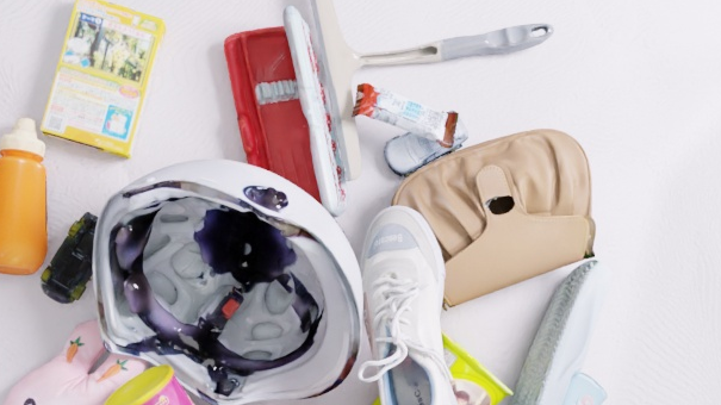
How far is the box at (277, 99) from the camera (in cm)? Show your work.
Endpoints: (285, 8), (333, 215)
Real size: about 20.5 cm
Size in pixels = sqrt((333 - 285)^2 + (215 - 8)^2) = 212 px
Focal length: about 1090 px
Depth = focal length * real size / size in pixels = 1090 * 20.5 / 212 = 105.4 cm
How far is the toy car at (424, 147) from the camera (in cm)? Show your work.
Endpoints: (386, 163), (461, 124)
Real size: about 8.6 cm
Size in pixels = sqrt((461 - 386)^2 + (163 - 124)^2) = 85 px
Depth = focal length * real size / size in pixels = 1090 * 8.6 / 85 = 110.3 cm
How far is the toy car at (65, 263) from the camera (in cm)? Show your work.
Endpoints: (97, 216), (48, 296)
Real size: about 9.1 cm
Size in pixels = sqrt((97 - 48)^2 + (296 - 216)^2) = 94 px
Depth = focal length * real size / size in pixels = 1090 * 9.1 / 94 = 105.5 cm
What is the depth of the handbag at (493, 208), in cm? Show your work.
Endpoints: (393, 204), (575, 139)
Real size: about 19.3 cm
Size in pixels = sqrt((575 - 393)^2 + (204 - 139)^2) = 193 px
Depth = focal length * real size / size in pixels = 1090 * 19.3 / 193 = 109.0 cm
